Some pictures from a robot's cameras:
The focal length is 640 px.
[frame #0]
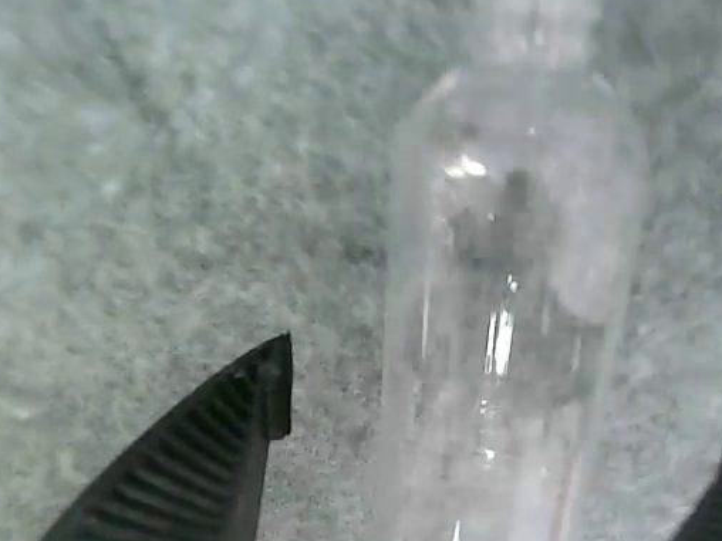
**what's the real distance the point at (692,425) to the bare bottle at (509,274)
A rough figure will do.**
Straight line: 6 centimeters.

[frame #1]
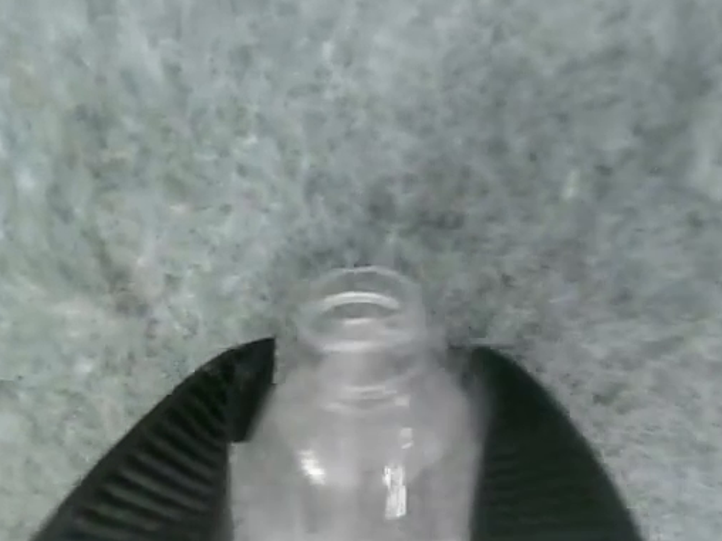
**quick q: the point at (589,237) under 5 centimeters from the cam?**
Nope

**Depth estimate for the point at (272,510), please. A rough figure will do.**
11 centimeters, roughly.

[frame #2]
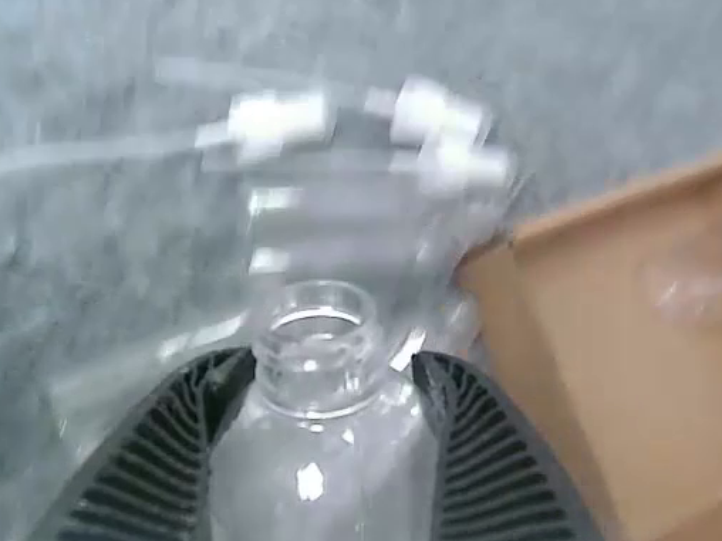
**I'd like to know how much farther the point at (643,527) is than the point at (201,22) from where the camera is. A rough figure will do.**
The point at (643,527) sits 5 centimeters further back.

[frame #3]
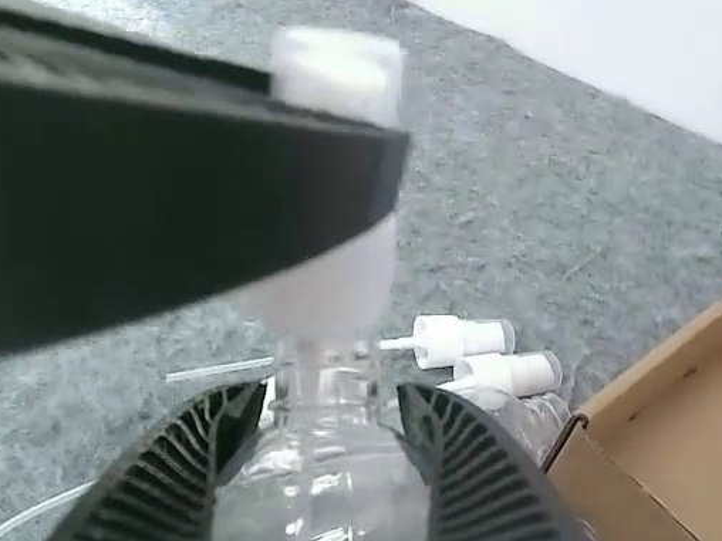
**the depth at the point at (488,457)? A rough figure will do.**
Close to 10 centimeters.

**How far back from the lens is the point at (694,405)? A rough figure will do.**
I'd say 27 centimeters.

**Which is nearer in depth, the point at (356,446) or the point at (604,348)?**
That would be the point at (356,446).

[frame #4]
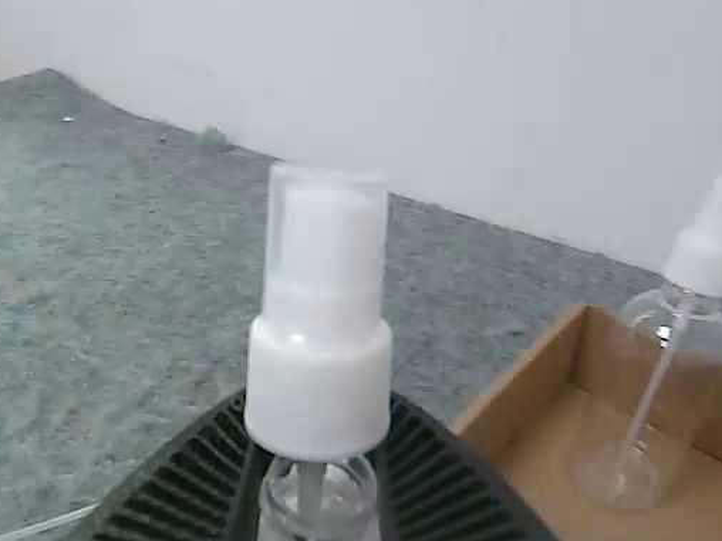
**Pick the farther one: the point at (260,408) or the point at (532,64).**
The point at (532,64) is the more distant one.

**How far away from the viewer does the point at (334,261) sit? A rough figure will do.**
The depth is 10 centimeters.

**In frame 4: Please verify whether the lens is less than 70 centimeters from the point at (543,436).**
Yep

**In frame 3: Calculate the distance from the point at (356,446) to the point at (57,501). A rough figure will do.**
approx 17 centimeters

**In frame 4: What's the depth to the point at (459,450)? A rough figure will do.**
The depth is 10 centimeters.

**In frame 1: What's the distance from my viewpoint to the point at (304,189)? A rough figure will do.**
12 centimeters from the camera.

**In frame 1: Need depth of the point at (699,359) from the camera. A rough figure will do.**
I'd estimate 13 centimeters.

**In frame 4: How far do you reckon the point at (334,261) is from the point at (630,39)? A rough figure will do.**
Straight line: 36 centimeters.

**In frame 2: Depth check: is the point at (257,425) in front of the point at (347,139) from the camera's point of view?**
Yep

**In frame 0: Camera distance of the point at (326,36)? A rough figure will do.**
It's about 12 centimeters away.

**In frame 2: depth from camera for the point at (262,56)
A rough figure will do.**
The camera is 33 centimeters from the point at (262,56).

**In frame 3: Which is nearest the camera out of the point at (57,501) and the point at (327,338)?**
The closer one is the point at (327,338).

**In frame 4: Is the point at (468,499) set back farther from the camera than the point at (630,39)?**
Nope

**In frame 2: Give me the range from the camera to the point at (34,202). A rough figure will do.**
28 centimeters, roughly.

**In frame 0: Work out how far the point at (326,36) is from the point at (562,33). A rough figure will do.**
Roughly 5 centimeters in a straight line.

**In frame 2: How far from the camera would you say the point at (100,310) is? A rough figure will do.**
Approximately 28 centimeters.

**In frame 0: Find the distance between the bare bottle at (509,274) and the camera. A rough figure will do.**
Around 14 centimeters.

